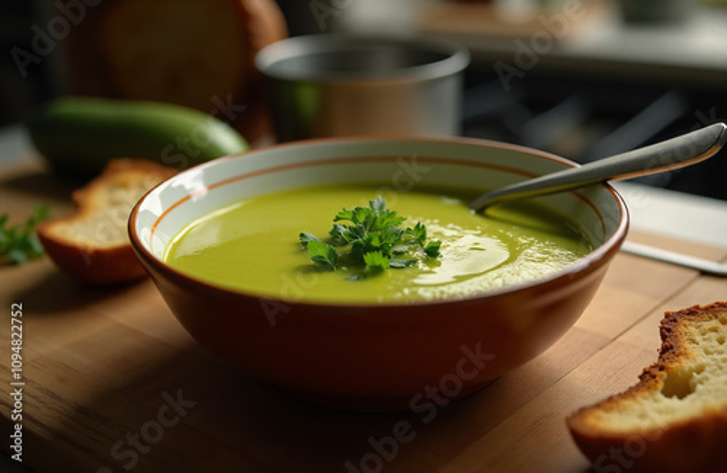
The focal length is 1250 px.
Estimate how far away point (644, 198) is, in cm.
57.6
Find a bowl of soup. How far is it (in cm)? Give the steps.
Position in the image: (374, 264)
Edge pixels: (143, 264), (605, 268)
Apparent span = √((605 - 143)² + (268 - 264)²) = 462 px
Physical span ≈ 15.4 cm
Distance = focal length × physical span / apparent span = 1250 × 15.4 / 462 = 41.7 cm
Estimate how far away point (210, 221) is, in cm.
46.7
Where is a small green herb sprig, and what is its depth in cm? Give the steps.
Position in the image: (370, 240)
Edge pixels: (301, 243), (441, 242)
Apparent span = √((441 - 301)² + (243 - 242)²) = 140 px
Physical span ≈ 4.7 cm
Distance = focal length × physical span / apparent span = 1250 × 4.7 / 140 = 42.0 cm
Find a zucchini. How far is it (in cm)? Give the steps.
Position in the image: (128, 134)
Edge pixels: (29, 131), (244, 140)
Apparent span = √((244 - 29)² + (140 - 131)²) = 215 px
Physical span ≈ 10.3 cm
Distance = focal length × physical span / apparent span = 1250 × 10.3 / 215 = 59.9 cm
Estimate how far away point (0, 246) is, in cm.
51.9
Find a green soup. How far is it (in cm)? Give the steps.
Position in the image: (444, 214)
Edge pixels: (167, 249), (589, 243)
Apparent span = √((589 - 167)² + (249 - 243)²) = 422 px
Physical span ≈ 14.8 cm
Distance = focal length × physical span / apparent span = 1250 × 14.8 / 422 = 43.8 cm
